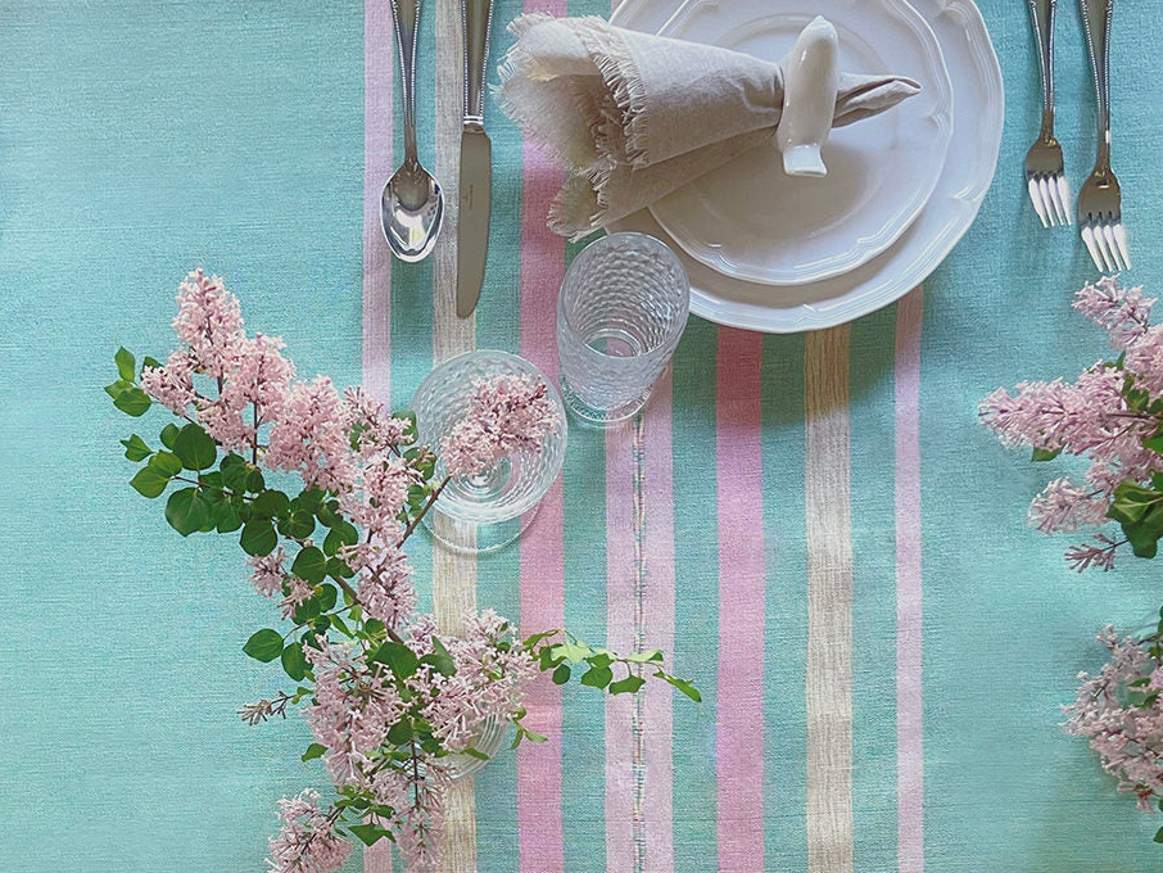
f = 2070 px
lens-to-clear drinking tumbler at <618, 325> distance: 1.24 m
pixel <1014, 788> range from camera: 1.25 m
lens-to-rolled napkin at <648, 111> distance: 1.19 m
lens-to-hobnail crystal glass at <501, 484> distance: 1.24 m
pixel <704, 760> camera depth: 1.26 m
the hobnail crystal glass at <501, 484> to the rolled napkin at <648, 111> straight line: 0.23 m
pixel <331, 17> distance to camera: 1.29 m
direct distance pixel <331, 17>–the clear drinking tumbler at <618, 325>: 0.27 m
